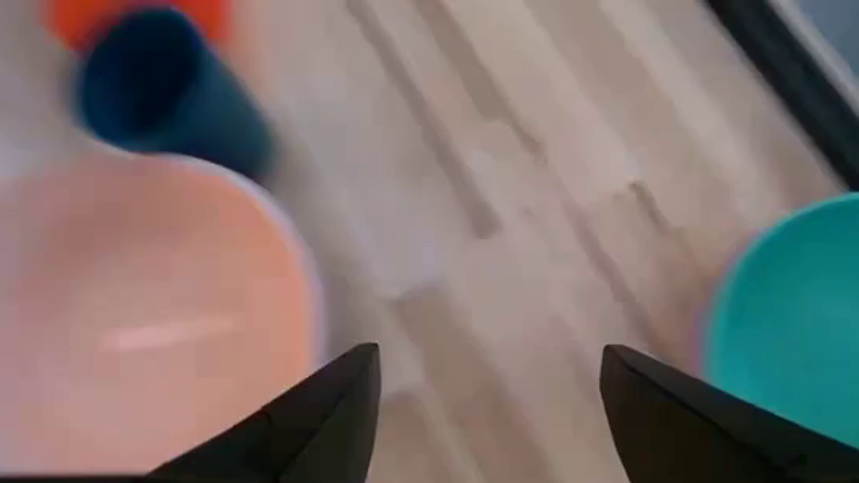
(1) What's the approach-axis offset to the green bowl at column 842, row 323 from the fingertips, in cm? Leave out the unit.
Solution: 16.0
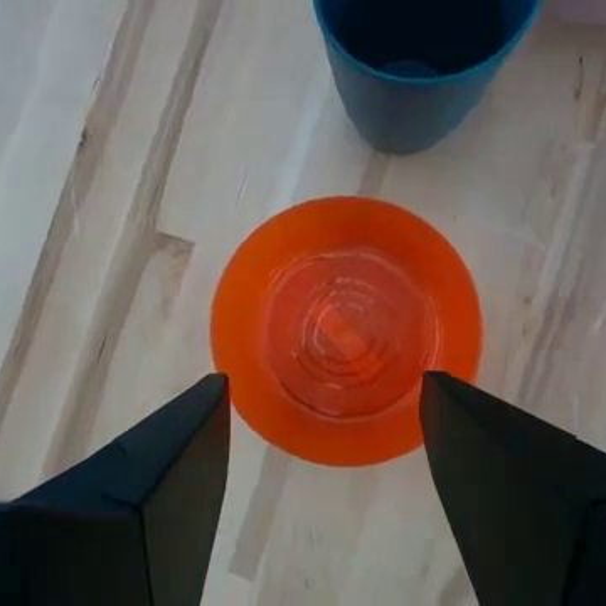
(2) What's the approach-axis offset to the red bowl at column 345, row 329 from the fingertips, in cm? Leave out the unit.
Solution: 16.4
